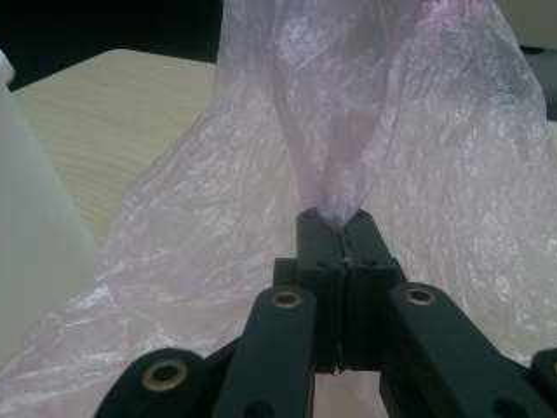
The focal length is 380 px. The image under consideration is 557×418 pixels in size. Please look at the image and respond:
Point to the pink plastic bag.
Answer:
[380,157]

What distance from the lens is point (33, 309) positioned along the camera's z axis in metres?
0.20

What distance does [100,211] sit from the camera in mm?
330

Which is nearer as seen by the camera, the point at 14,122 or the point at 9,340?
the point at 14,122

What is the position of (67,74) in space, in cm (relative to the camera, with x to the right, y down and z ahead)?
(-31.1, -19.9, 56.8)

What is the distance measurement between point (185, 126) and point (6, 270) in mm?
276

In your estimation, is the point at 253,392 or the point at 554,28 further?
the point at 554,28

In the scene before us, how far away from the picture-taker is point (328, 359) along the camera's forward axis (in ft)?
0.27

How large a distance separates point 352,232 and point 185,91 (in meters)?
0.44

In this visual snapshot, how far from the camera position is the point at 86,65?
58.5cm

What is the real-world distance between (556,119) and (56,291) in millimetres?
1867

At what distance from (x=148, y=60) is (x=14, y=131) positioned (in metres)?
0.47

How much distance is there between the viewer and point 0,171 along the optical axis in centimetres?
15.8

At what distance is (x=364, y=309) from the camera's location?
3.14 inches

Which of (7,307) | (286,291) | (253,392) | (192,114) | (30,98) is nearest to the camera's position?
(253,392)

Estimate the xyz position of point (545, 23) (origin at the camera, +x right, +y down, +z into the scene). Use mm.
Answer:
(901, -625, 1227)

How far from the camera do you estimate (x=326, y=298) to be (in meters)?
0.08

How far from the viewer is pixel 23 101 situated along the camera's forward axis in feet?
1.67
